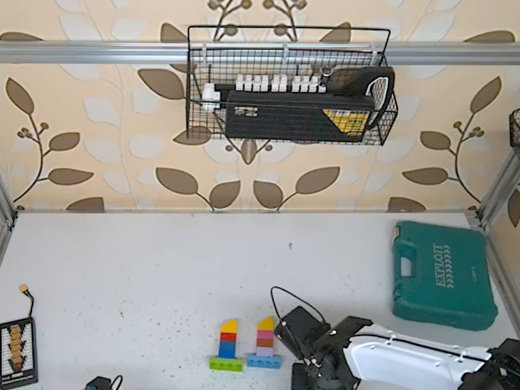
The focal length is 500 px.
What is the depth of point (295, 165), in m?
1.149
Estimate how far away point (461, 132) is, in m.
1.084
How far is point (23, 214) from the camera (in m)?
1.258
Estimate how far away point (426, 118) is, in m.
1.053
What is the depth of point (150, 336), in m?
1.015
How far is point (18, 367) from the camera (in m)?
0.950
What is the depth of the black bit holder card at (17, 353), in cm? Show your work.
Edge pixels: (17, 321), (17, 385)
Actual span ≈ 12.9 cm
Span in pixels = 385 - 321 = 64 px
Depth = focal length * actual span / span in pixels = 500 * 12.9 / 64 = 100.8 cm
